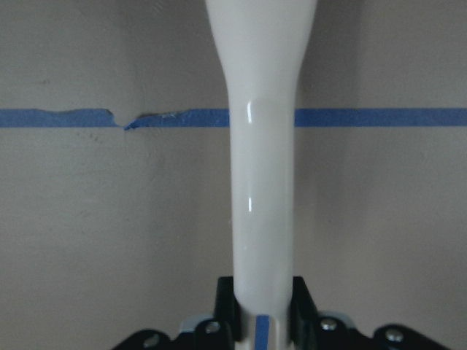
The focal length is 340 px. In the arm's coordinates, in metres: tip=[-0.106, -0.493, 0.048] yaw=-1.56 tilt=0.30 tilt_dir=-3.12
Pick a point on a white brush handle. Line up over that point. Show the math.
White brush handle: pixel (261, 36)
Spot straight below the gripper: (253, 235)
Gap right in the image ≈ 0.000 m
Gap up in the image ≈ 0.115 m
Image right, in the arm's axes = (cos(yaw), sin(yaw)) = (cos(-1.56), sin(-1.56)) = (0.011, -1.000)
Image up, in the arm's axes = (-sin(yaw), cos(yaw)) = (1.000, 0.011)
Move = gap right · image right + gap up · image up = 0.000 · (0.011, -1.000) + 0.115 · (1.000, 0.011) = (0.115, 0.001) m
Target = tip + move = (-0.106, -0.493) + (0.115, 0.001) = (0.009, -0.492) m
Length of the move = √(0.115² + 0.001²) = 0.115 m
Lined up before moving (within 0.02 m)? 0.115 ≥ 0.02, so no
